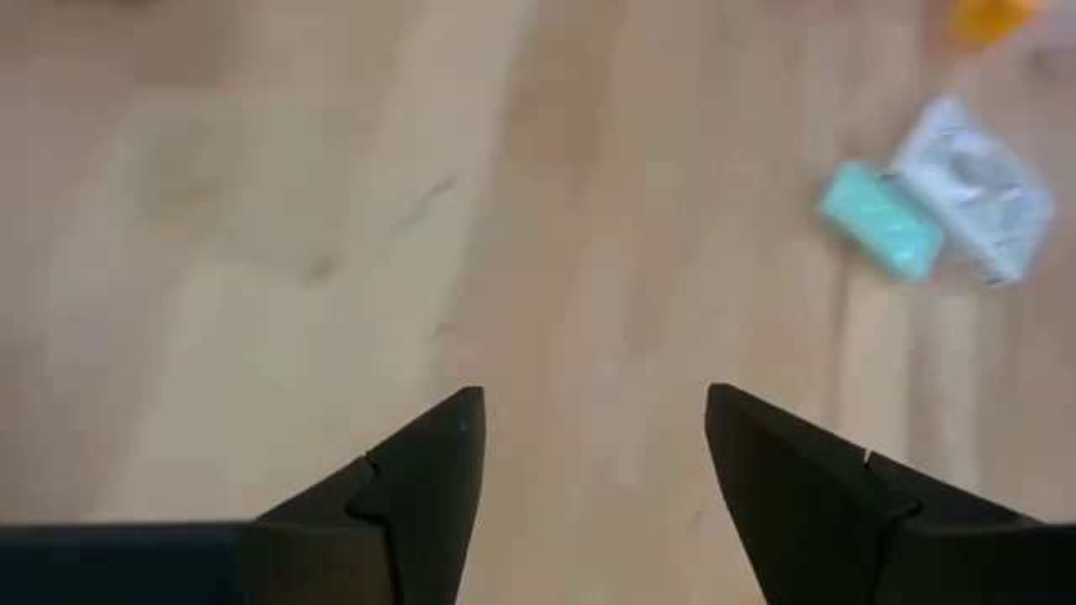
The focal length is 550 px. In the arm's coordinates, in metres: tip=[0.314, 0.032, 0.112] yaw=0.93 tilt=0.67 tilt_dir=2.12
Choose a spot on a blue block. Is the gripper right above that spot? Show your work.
Blue block: pixel (868, 209)
Where the gripper would land: (487, 428)
Offset right in the picture ~ 0.195 m
Offset up in the picture ~ 0.113 m
Picture right, in the arm's axes = (cos(yaw), sin(yaw)) = (cos(0.93), sin(0.93)) = (0.598, 0.802)
Picture up, in the arm's axes = (-sin(yaw), cos(yaw)) = (-0.802, 0.598)
Move = offset right * picture right + offset up * picture up = 0.195 * (0.598, 0.802) + 0.113 * (-0.802, 0.598) = (0.026, 0.224) m
New position = tip + move = (0.314, 0.032) + (0.026, 0.224) = (0.340, 0.256) m
Length of the move = sqrt(0.026**2 + 0.224**2) = 0.226 m
Lined up (within 0.02 m)? 0.226 >= 0.02, so no
